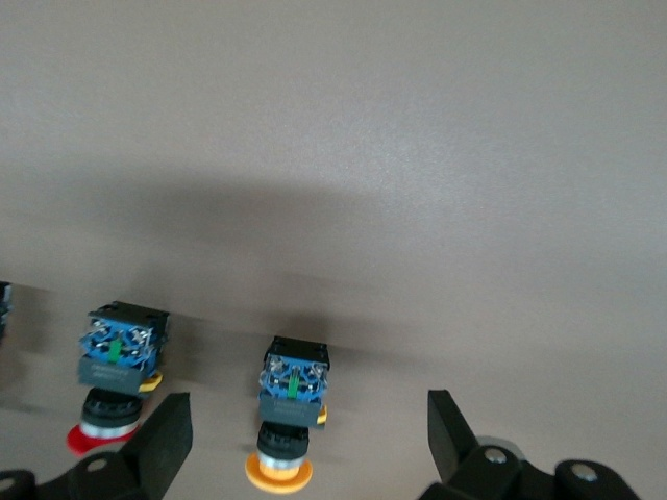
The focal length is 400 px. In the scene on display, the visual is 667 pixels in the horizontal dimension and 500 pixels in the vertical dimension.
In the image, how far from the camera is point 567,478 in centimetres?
9.3

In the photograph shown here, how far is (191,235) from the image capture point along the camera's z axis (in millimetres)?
229

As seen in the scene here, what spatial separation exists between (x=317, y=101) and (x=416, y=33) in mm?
64

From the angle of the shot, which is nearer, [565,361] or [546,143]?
[546,143]

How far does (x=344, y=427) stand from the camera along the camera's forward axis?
254 mm

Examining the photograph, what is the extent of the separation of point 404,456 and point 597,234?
0.597 feet

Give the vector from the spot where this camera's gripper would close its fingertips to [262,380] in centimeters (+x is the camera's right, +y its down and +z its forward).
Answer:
(-2.9, 1.0, 5.3)

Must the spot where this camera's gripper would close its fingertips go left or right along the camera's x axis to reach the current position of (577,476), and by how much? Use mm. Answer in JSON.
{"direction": "right", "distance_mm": 67}

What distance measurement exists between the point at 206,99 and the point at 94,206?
0.286 feet

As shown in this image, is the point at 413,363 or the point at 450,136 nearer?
the point at 450,136

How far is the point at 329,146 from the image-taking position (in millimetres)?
224

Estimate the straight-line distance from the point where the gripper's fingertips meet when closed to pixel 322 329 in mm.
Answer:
80

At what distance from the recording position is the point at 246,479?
257mm

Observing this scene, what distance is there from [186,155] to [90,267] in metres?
0.085

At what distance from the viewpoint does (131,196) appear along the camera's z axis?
22.4 cm

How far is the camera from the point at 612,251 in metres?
0.241

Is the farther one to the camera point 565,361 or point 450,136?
point 565,361

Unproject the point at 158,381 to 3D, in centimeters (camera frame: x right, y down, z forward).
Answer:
(-10.1, 7.4, 22.8)

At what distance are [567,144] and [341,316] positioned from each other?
164 mm

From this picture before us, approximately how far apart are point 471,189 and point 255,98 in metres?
0.131

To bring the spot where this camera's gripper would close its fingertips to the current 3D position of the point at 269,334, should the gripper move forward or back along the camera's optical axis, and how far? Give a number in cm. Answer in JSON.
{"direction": "forward", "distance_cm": 7.8}

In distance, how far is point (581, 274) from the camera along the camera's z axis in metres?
0.242

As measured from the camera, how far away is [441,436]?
12.9 centimetres

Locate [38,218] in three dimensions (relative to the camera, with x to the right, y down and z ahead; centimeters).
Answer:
(-16.7, -1.9, 22.4)

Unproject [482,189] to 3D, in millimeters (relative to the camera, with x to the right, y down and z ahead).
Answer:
(84, -36, 231)
